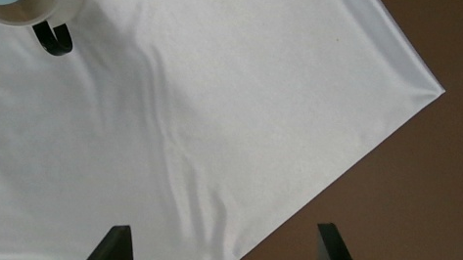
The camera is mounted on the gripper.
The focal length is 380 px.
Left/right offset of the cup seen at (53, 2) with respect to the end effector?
18.1 cm left

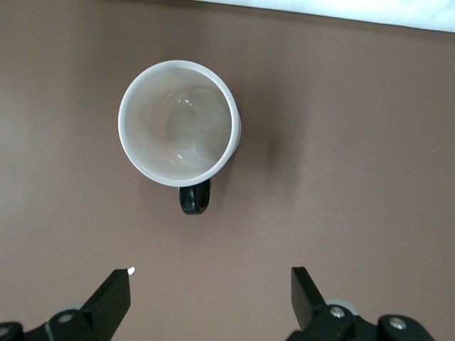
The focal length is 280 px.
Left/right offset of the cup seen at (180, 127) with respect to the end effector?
3.9 cm left

